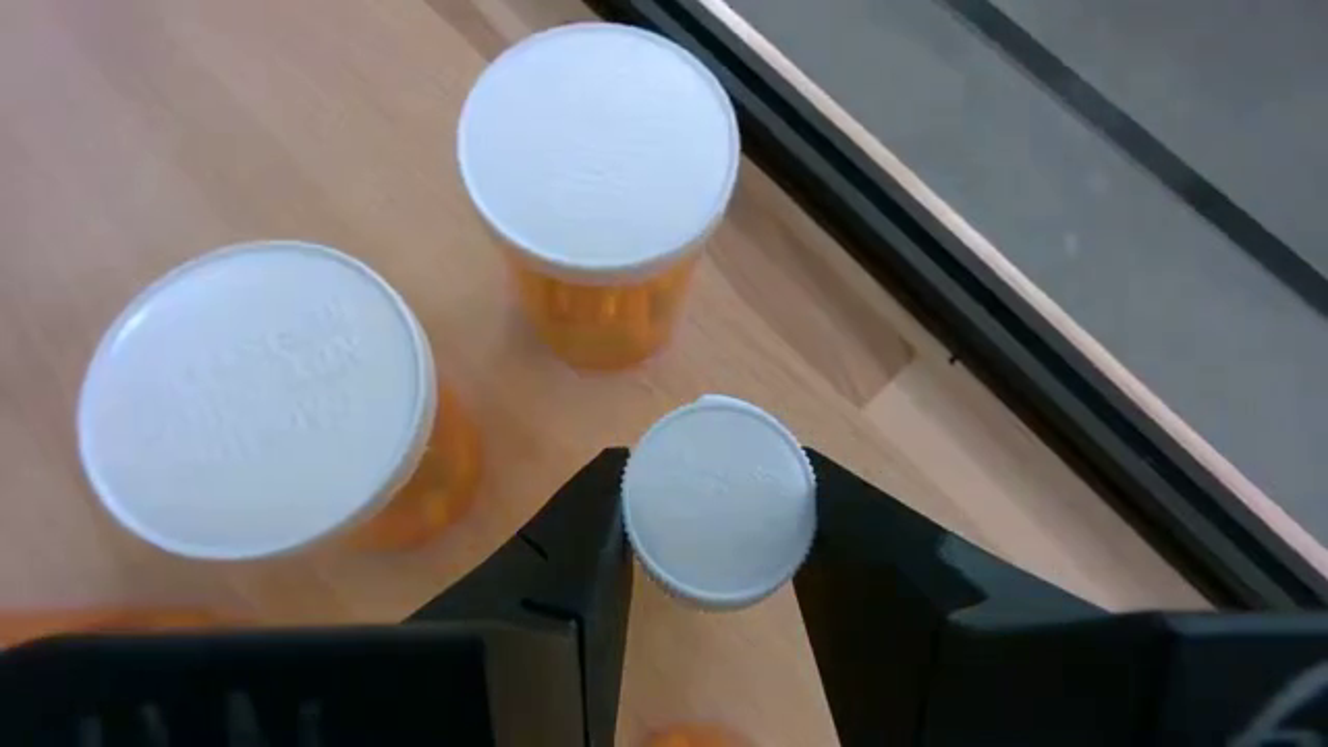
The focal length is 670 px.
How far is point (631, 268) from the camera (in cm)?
10.3
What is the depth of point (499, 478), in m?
0.15
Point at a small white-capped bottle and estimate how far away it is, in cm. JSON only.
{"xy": [721, 499], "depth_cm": 9.1}
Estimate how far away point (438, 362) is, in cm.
16.2
